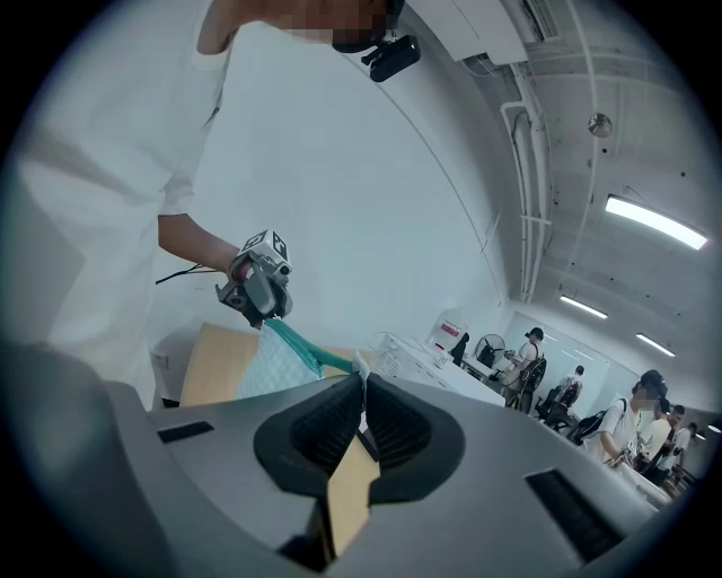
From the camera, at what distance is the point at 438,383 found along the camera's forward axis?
43.1 cm

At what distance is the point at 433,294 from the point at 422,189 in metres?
0.905

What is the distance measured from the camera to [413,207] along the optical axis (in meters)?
1.027

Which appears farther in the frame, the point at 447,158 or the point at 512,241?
the point at 512,241

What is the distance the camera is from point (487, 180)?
1460 millimetres

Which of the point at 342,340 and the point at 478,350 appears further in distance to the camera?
the point at 478,350

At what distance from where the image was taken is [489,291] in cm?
252.6

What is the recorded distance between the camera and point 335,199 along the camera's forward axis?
0.747 m

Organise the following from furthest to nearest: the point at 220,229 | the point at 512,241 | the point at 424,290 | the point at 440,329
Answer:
1. the point at 512,241
2. the point at 440,329
3. the point at 424,290
4. the point at 220,229

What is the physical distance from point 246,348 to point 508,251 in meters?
3.788

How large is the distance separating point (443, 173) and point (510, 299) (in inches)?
193.84

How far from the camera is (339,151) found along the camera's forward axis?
0.663 meters

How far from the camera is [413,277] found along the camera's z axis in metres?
1.260

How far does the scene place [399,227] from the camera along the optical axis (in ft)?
3.361

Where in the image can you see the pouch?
(273, 360)

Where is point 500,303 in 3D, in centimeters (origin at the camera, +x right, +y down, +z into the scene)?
(325.2, 29.5, 340.1)

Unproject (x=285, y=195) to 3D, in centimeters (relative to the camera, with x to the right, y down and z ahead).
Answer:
(-32.5, -39.9, 62.6)

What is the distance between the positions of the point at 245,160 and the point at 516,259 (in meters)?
4.728
